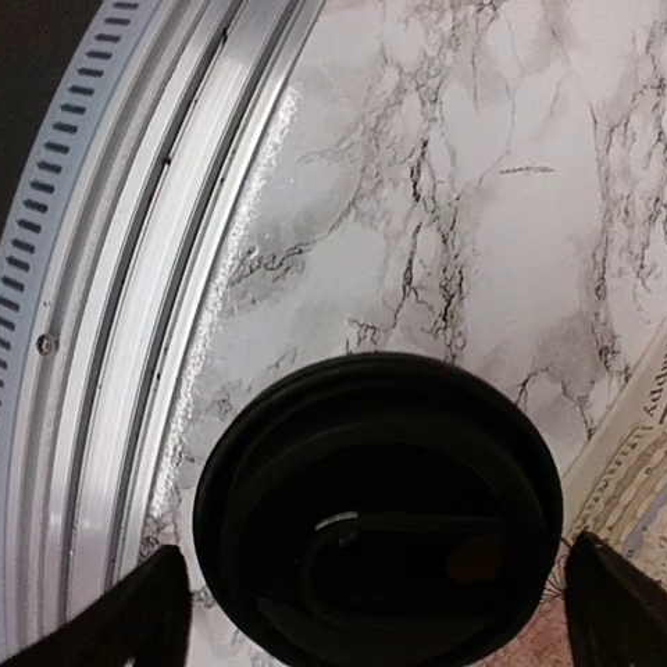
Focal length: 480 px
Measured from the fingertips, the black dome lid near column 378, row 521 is 1.6 cm away.
